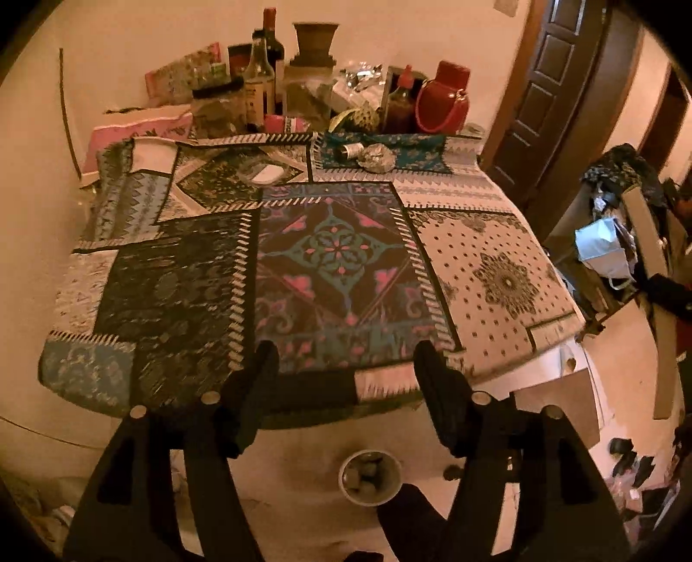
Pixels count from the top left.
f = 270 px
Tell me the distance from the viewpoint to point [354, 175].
From where the picture was taken, point [354, 175] is about 38.9 centimetres away.
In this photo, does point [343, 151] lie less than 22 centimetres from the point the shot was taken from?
No.
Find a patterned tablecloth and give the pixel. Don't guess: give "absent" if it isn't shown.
[337, 268]
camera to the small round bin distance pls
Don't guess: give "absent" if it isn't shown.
The depth of the small round bin is 65.0 centimetres.
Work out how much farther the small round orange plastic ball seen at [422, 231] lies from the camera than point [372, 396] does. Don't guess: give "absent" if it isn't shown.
absent
